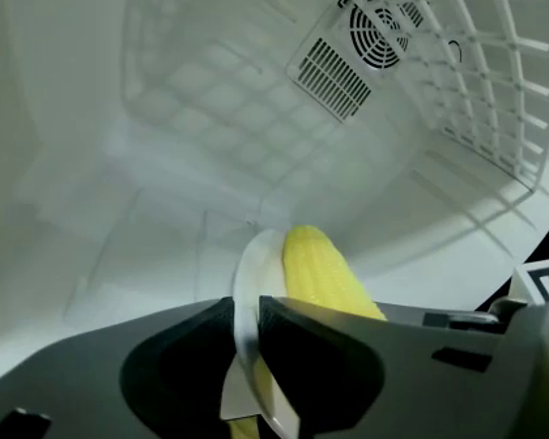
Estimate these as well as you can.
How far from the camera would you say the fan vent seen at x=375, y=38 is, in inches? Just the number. 5.7
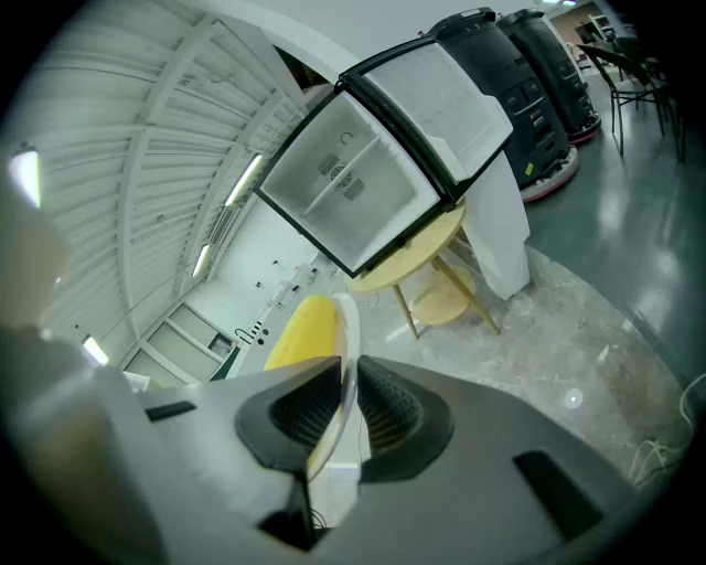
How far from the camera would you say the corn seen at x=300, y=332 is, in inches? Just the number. 5.1
